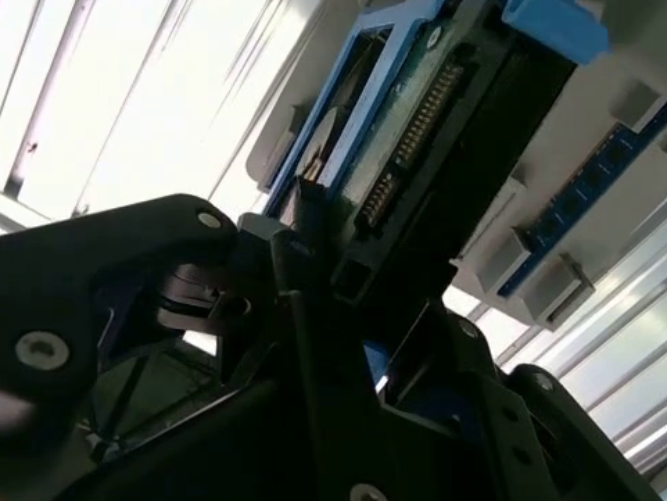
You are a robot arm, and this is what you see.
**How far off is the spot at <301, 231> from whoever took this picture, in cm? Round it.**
13 cm.

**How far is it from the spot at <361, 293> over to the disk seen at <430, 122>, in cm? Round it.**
4 cm.

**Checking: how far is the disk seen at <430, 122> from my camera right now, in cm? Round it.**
12 cm.

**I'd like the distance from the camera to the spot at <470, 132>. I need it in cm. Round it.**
11 cm.

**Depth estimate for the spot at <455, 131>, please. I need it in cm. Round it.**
11 cm.

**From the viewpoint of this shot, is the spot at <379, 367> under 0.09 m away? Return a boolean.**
False

